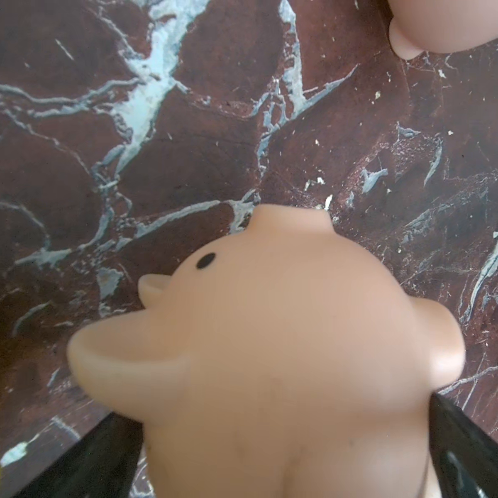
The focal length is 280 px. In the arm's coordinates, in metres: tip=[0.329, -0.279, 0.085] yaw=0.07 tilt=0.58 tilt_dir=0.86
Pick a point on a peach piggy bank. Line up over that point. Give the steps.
Peach piggy bank: at (279, 362)
Going straight down, the gripper lands at: (282, 405)
Error right in the image ≈ -0.011 m
Error up in the image ≈ 0.027 m
Image right, in the arm's axes = (cos(yaw), sin(yaw)) = (cos(0.07), sin(0.07)) = (0.998, 0.070)
Image up, in the arm's axes = (-sin(yaw), cos(yaw)) = (-0.070, 0.998)
Move = error right * image right + error up * image up = -0.011 * (0.998, 0.070) + 0.027 * (-0.070, 0.998) = (-0.013, 0.026) m
New position = tip + move = (0.329, -0.279) + (-0.013, 0.026) = (0.316, -0.253) m
Distance to move = sqrt((-0.013)^2 + 0.026^2) = 0.029 m
Lined up before the move (within 0.02 m)? 0.029 >= 0.02, so no
